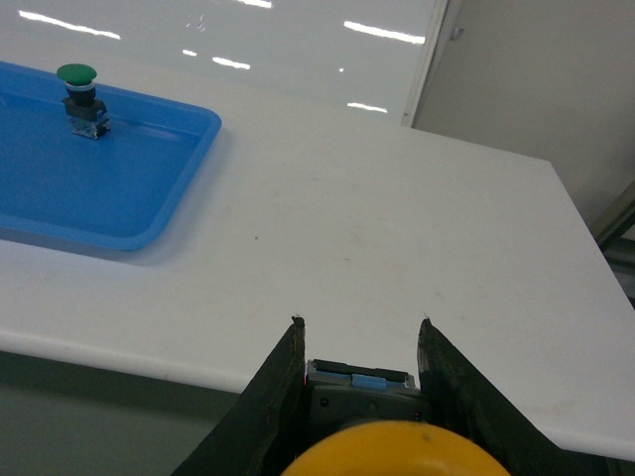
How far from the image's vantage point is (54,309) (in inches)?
12.84

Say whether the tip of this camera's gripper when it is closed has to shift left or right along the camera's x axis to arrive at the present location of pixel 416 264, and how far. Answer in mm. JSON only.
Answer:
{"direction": "right", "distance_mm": 94}

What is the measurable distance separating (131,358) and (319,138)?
0.398 meters

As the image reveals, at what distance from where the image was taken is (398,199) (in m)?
0.524

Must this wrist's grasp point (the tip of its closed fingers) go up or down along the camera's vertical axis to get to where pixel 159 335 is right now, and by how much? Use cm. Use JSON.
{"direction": "down", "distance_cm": 4.6}

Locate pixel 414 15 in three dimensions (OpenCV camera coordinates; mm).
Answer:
(141, -367, 619)

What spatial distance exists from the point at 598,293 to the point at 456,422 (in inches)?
20.05

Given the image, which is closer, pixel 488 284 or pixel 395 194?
pixel 488 284

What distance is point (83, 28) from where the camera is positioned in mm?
638

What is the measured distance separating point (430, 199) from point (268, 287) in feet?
0.884

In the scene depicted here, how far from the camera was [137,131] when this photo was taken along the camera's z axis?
506mm

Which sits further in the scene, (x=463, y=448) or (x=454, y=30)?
(x=454, y=30)

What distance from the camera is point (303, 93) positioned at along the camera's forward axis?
67.0 centimetres

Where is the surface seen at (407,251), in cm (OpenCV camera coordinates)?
(9.6, 0.1, 46.0)

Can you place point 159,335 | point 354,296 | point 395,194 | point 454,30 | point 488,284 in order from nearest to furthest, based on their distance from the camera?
point 159,335 → point 354,296 → point 488,284 → point 395,194 → point 454,30

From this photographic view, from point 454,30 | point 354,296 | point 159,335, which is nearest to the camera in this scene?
point 159,335

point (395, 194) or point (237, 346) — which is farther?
point (395, 194)

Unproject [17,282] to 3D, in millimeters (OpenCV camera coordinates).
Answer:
(-256, 26, 336)

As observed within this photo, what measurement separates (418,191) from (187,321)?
349 millimetres

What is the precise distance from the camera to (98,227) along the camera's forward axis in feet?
1.271

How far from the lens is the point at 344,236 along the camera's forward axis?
456 mm

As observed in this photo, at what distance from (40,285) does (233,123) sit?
1.080 feet

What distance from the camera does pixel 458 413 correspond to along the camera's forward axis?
2.98 inches

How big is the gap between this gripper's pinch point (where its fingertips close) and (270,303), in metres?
0.278

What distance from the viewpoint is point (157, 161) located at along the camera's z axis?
0.473 meters

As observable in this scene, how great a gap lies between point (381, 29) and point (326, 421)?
0.673 meters

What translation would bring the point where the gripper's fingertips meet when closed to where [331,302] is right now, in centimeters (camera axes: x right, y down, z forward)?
(-0.1, 2.8, 28.7)
